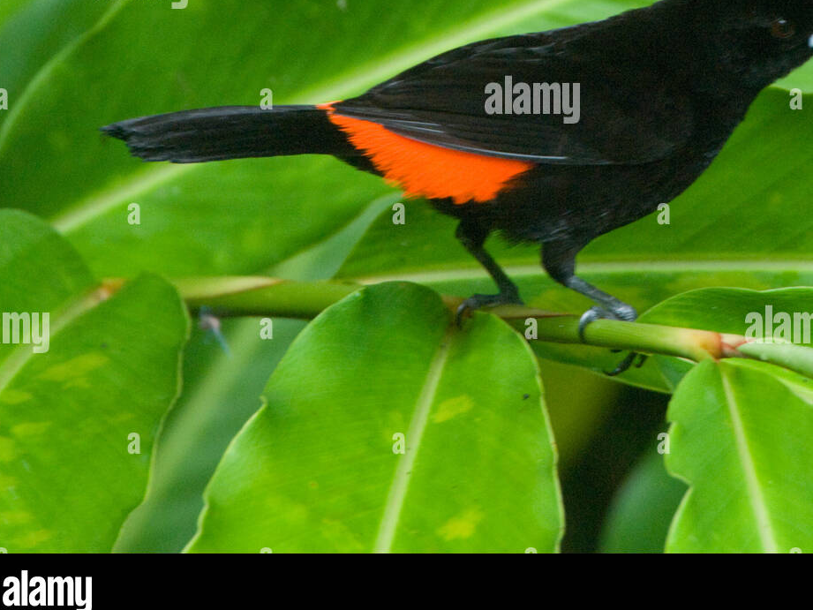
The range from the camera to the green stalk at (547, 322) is 0.337 metres.
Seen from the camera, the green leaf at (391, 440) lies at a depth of 0.321 metres.
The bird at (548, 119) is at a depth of 0.360 metres.
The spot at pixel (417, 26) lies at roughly 0.399 metres from the camera.
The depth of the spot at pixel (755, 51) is 0.376 metres.
